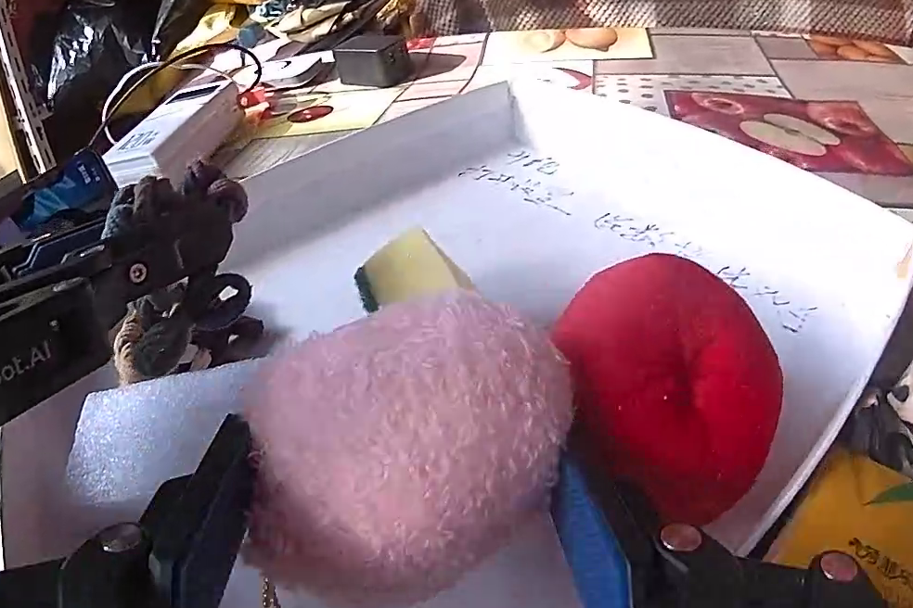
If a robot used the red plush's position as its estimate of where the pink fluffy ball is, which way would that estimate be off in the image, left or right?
Right.
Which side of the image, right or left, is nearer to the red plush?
Right.
